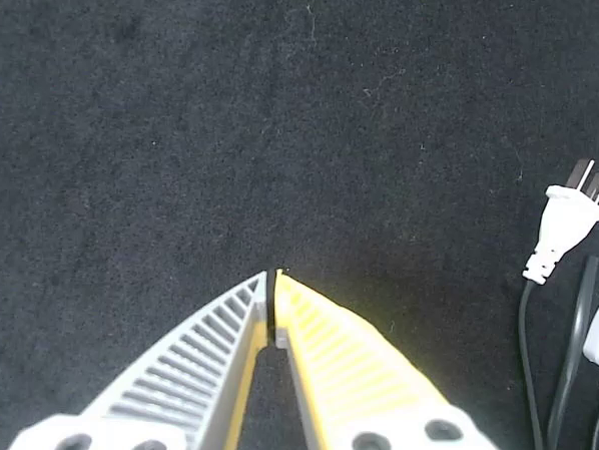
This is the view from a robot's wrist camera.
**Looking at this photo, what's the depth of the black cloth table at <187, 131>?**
Approximately 18.4 cm.

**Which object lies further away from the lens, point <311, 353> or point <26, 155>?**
Point <26, 155>.

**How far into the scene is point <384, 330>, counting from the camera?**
Approximately 18.0 cm.

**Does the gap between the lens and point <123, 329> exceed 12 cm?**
Yes.

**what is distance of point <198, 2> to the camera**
Approximately 19.0 cm.

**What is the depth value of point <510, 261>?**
Approximately 18.7 cm.

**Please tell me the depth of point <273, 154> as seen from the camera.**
Approximately 18.5 cm.

